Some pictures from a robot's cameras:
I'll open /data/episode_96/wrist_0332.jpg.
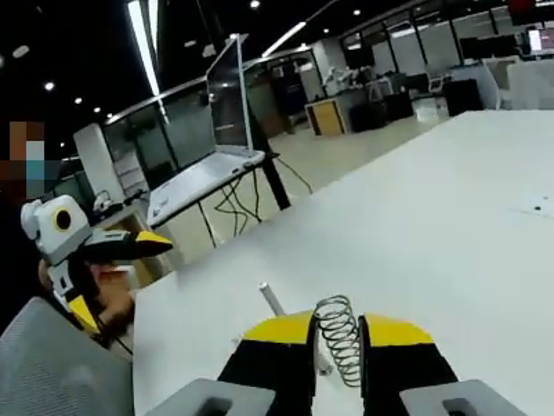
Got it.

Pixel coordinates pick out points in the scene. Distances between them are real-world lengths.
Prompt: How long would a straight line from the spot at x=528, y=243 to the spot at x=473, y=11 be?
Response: 238.6 inches

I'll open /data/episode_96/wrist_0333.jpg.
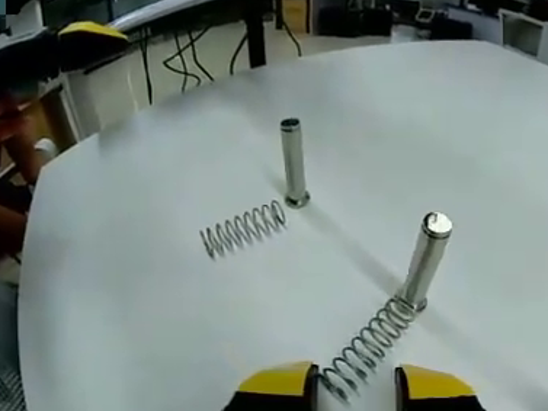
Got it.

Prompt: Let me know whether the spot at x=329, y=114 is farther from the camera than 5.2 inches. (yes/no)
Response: yes

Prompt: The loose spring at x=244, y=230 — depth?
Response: 7.6 inches

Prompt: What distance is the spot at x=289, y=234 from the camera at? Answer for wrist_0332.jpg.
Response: 21.8 inches

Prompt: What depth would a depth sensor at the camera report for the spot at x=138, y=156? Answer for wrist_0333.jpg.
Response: 11.8 inches

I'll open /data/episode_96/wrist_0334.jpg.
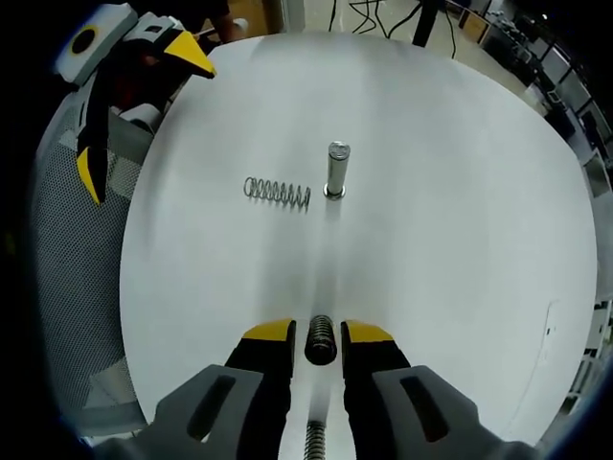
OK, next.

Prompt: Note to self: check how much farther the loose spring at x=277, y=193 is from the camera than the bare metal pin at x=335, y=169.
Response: 1.8 inches

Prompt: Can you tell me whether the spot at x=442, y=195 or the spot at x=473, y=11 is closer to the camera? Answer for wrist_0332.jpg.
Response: the spot at x=442, y=195

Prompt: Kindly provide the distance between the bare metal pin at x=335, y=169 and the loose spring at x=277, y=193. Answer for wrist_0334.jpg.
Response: 2.4 inches

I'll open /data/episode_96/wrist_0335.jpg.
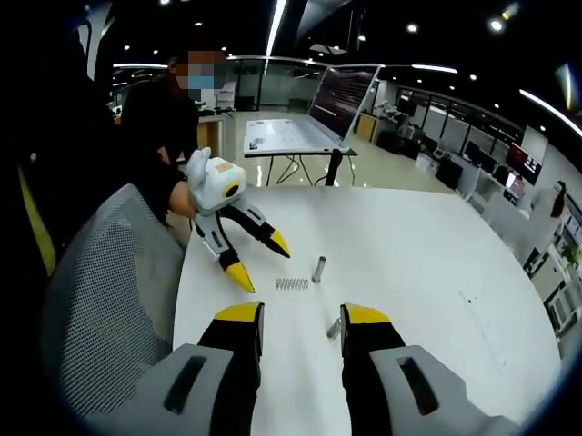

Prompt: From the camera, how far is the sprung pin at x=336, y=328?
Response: 8.9 inches

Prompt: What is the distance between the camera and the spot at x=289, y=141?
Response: 18.4 inches

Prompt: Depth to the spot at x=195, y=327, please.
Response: 8.7 inches

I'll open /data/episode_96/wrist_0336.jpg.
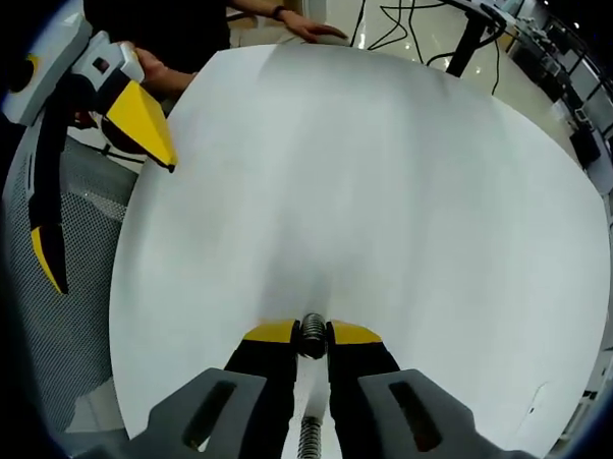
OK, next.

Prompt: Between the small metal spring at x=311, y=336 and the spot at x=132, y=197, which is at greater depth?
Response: the spot at x=132, y=197

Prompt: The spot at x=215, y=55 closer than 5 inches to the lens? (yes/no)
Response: no

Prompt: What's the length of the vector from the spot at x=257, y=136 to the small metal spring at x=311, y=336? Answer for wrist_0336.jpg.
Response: 6.7 inches

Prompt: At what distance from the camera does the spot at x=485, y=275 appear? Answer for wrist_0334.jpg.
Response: 5.5 inches

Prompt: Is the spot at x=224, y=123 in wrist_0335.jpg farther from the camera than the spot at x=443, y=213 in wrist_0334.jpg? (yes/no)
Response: yes

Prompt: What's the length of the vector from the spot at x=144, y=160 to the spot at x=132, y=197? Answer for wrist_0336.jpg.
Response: 1.8 inches

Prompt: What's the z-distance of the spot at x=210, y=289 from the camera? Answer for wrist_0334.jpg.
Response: 5.7 inches

